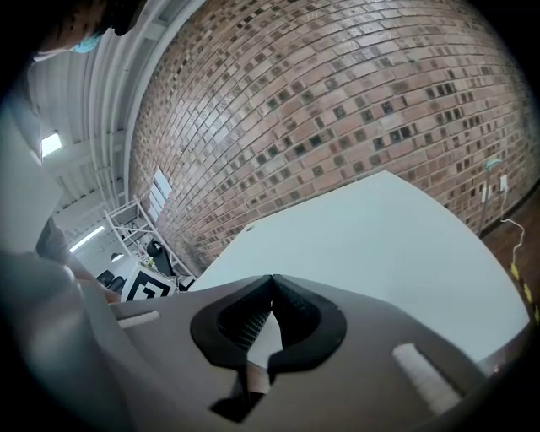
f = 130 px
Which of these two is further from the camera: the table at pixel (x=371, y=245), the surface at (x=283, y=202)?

surface at (x=283, y=202)

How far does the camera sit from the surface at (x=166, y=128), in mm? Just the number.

717

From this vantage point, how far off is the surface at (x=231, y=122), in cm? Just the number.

55.7

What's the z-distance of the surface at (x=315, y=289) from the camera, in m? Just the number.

0.074

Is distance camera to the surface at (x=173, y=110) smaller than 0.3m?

No.

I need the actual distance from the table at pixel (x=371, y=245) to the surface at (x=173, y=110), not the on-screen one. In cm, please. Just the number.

127.1

